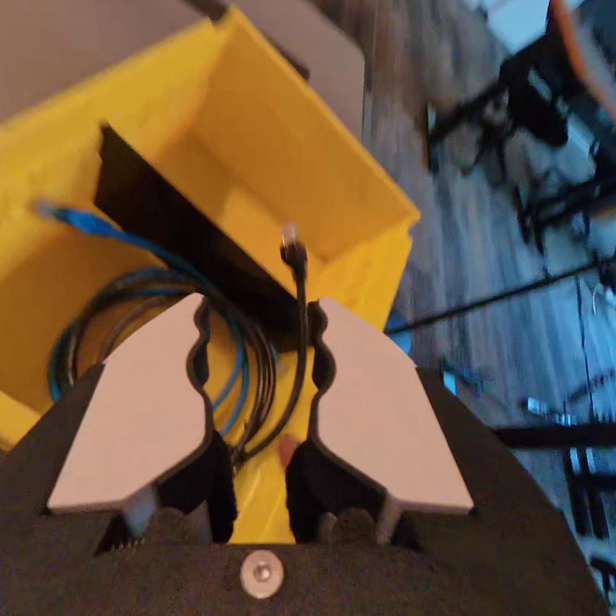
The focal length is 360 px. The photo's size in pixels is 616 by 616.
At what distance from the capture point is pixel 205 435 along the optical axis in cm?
7.1

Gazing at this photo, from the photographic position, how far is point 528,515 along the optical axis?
0.065m

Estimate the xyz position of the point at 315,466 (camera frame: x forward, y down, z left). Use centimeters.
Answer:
(7.2, 3.2, -0.1)

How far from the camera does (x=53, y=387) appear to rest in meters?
0.189

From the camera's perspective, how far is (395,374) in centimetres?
9.4

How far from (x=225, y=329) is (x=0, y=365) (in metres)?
0.147

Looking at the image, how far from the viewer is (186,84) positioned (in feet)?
0.853

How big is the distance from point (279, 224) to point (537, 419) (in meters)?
2.247

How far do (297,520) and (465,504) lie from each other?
0.158 m

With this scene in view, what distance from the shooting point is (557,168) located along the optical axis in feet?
12.360

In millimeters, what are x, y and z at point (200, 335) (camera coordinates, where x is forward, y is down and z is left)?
(100, 8, 32)

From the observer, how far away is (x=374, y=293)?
278 mm

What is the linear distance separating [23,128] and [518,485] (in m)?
0.206

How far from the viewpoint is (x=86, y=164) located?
0.660 feet

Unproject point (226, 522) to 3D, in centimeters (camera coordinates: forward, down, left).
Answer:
(19.9, 12.3, 4.9)

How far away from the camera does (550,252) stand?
306.1 centimetres

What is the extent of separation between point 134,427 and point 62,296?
7.57 inches

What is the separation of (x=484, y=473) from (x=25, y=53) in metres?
0.384
